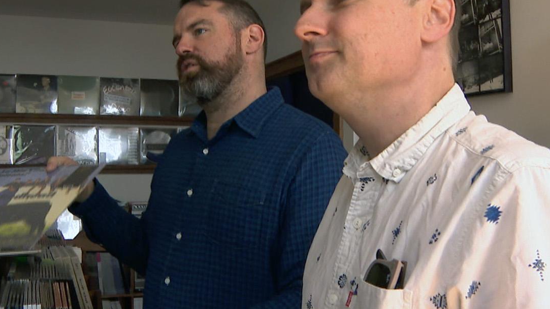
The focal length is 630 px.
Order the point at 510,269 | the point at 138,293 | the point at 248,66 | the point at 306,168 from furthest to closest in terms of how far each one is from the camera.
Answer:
the point at 138,293 → the point at 248,66 → the point at 306,168 → the point at 510,269

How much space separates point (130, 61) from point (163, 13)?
1.83 feet

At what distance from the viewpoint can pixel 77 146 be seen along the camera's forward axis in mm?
4789

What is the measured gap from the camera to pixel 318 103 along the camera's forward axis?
4091 millimetres

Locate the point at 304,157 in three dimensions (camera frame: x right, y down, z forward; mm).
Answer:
(67, 7, 1440)

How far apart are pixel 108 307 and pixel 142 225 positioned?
196 cm

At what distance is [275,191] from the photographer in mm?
1437

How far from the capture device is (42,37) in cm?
471

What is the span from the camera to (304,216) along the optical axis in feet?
4.51

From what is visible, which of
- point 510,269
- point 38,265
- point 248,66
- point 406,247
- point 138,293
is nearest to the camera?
point 510,269

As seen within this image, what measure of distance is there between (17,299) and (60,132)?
345cm

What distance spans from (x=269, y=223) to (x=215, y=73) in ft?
1.48

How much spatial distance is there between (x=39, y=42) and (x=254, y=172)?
3782 mm

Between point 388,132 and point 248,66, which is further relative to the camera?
point 248,66

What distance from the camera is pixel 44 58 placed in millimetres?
4717

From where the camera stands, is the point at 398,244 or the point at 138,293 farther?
the point at 138,293

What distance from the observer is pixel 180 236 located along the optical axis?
1.55 meters

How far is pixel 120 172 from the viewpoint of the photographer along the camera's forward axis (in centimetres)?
488

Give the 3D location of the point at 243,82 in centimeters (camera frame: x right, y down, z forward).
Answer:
(-9, -19, 166)

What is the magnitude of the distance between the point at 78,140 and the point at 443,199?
14.6 ft

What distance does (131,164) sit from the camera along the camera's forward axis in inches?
193

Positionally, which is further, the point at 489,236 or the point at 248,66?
the point at 248,66

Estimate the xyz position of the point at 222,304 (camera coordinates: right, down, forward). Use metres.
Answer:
(-0.12, 0.35, 1.46)
